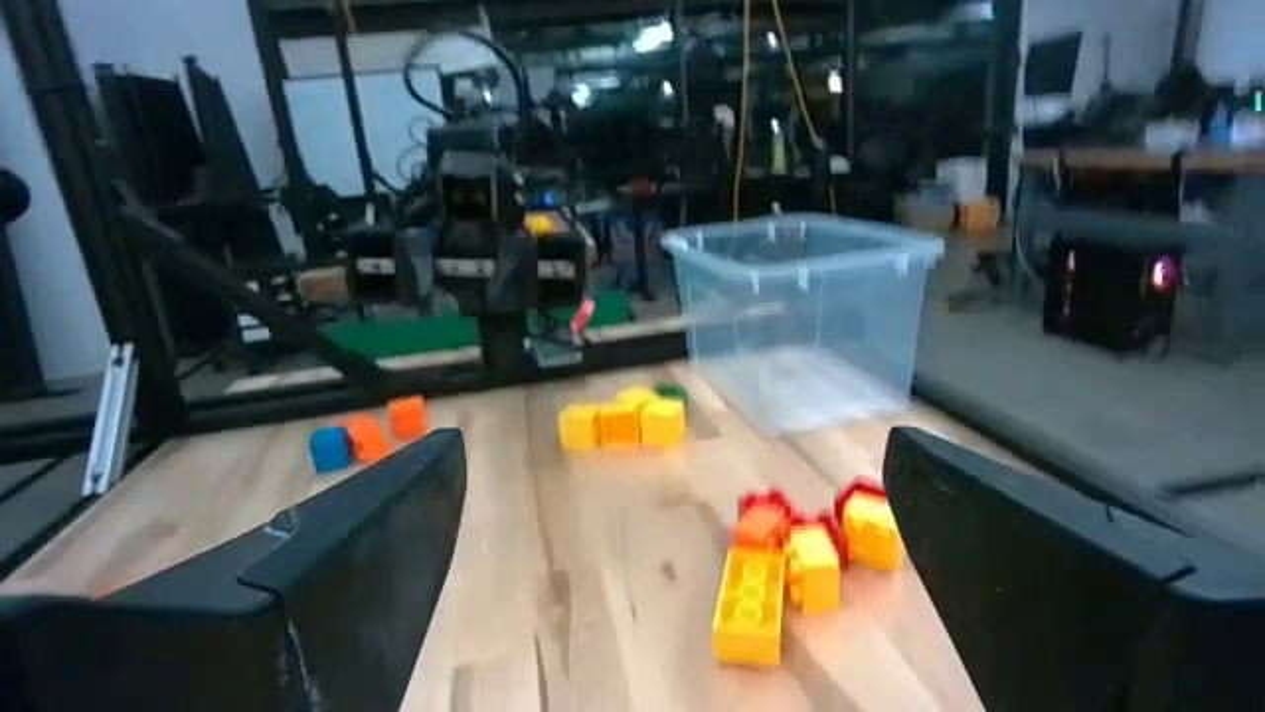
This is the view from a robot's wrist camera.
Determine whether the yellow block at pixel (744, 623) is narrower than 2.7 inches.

Yes

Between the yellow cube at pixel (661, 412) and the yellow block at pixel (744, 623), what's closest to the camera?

The yellow block

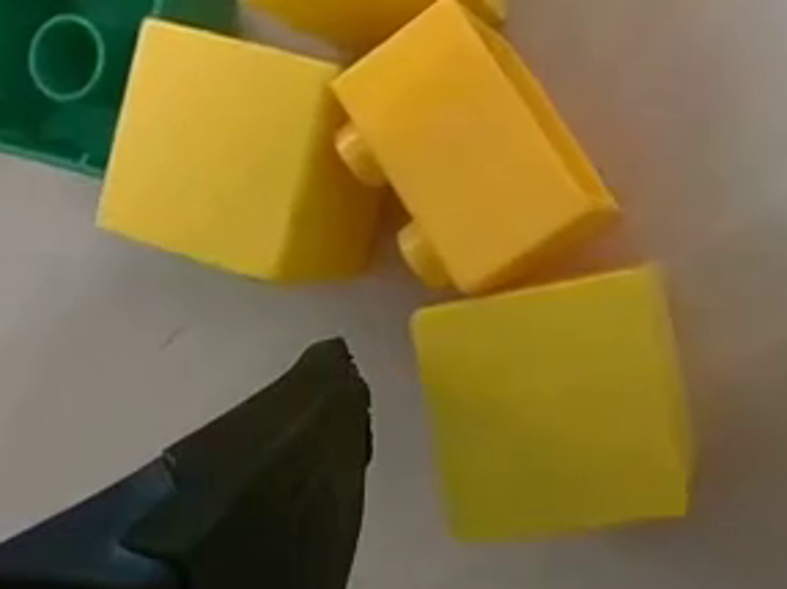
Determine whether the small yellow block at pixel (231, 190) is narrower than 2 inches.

Yes

